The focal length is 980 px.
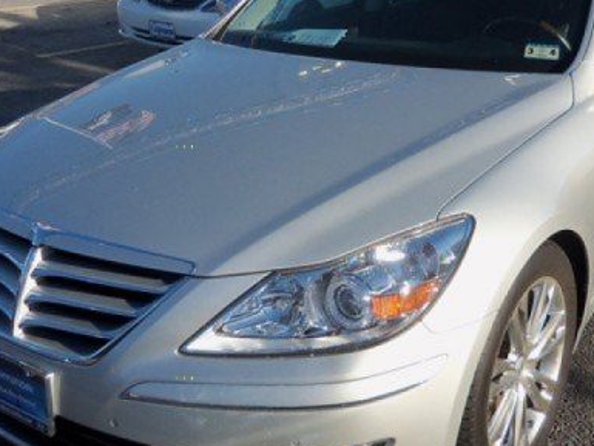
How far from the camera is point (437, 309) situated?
95.7 inches

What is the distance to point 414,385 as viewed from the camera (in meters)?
2.37

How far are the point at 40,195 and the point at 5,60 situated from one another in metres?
7.11

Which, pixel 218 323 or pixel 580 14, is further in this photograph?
pixel 580 14

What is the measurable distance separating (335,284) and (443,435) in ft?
1.55

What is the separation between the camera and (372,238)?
8.15ft

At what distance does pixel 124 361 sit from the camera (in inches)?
95.2

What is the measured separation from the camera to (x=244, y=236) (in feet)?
8.22

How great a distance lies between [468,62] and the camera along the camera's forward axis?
3.53 meters

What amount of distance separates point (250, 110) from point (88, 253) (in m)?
0.92

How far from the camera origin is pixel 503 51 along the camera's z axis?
3.54 metres

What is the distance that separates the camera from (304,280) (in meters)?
2.43

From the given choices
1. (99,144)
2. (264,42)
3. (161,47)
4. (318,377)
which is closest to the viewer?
(318,377)

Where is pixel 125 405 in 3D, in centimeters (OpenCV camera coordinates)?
(-41, 44, 242)

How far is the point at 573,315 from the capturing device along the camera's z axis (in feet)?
10.3

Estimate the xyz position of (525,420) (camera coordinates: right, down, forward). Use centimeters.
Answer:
(69, 60, 296)

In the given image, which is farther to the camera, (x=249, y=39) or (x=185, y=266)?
(x=249, y=39)

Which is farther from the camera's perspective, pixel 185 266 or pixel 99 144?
pixel 99 144

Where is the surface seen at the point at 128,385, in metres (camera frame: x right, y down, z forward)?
(-0.40, 0.39, 2.41)

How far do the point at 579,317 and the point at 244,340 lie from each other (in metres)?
1.37

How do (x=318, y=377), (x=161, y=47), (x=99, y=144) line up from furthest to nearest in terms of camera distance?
(x=161, y=47), (x=99, y=144), (x=318, y=377)

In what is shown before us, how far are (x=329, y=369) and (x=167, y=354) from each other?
1.29 ft

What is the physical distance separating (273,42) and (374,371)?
78.7 inches
